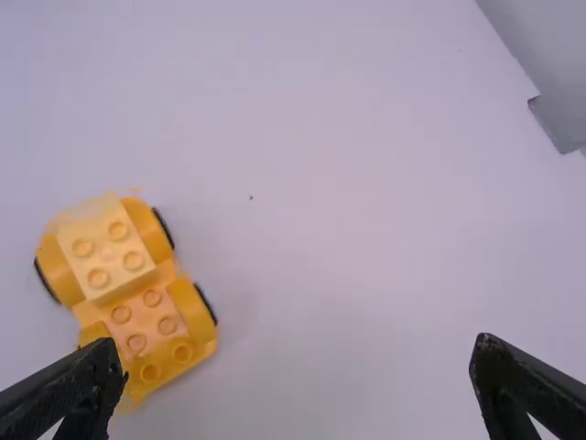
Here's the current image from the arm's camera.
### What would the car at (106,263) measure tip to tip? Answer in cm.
about 9.4 cm

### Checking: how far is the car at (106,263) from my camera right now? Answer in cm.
about 16.0 cm

